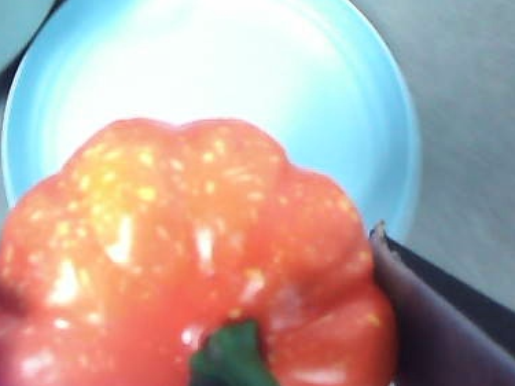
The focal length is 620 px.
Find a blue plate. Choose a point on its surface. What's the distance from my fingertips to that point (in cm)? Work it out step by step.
Where the fingertips would meet: pixel (180, 248), depth: about 13.4 cm
Blue plate: pixel (187, 33), depth: about 33.7 cm
Ahead = object depth - fingertip depth = 33.7 - 13.4 = 20.3 cm
Right of the fingertips: about 0.3 cm
Down from the fingertips: about -7.8 cm
Straight-line distance = sqrt(ahead^2 + right^2 + down^2) = sqrt(20.3^2 + 0.3^2 + (-7.8)^2) = 21.7 cm
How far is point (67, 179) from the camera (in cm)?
10.7
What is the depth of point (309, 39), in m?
0.333
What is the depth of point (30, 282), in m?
0.097
